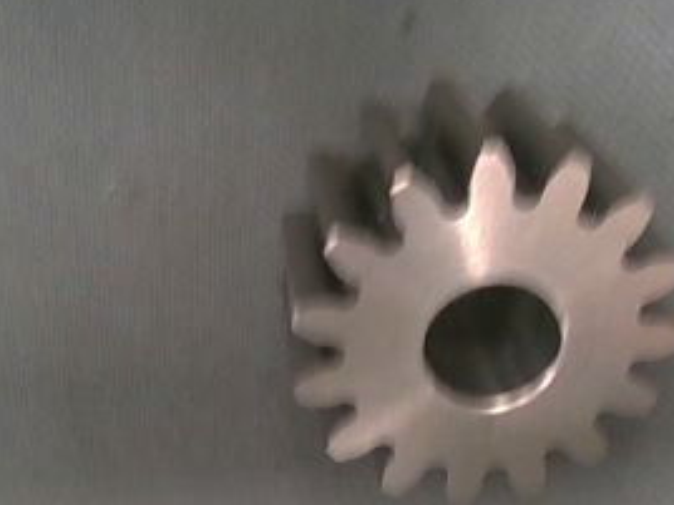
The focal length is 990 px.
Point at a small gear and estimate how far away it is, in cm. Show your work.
Location: (516, 350)
Opposite edges: (290, 293), (667, 293)
Apparent size = 667 - 290 = 377 px
Actual size ≈ 4.1 cm
Depth = focal length · actual size / apparent size = 990 · 4.1 / 377 = 10.8 cm
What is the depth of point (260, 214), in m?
0.121
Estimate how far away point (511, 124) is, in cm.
11.9
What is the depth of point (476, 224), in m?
0.099
